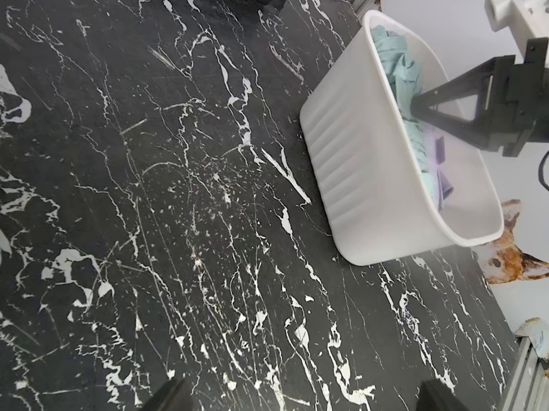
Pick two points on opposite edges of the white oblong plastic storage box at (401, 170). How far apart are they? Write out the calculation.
Actual size: about 20.8 cm
Endpoints: (360, 29), (425, 250)
Apparent size = sqrt((425 - 360)^2 + (250 - 29)^2) = 230 px
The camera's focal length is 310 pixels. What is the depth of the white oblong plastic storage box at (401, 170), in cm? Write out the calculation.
Distance from the camera = focal length * actual size / apparent size = 310 * 20.8 / 230 = 28.0 cm
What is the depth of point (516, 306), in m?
0.607
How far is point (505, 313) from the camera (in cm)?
62.4
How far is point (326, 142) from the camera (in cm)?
35.2
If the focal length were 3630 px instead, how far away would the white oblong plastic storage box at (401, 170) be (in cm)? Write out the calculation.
Distance from the camera = focal length * actual size / apparent size = 3630 * 20.8 / 230 = 328.3 cm
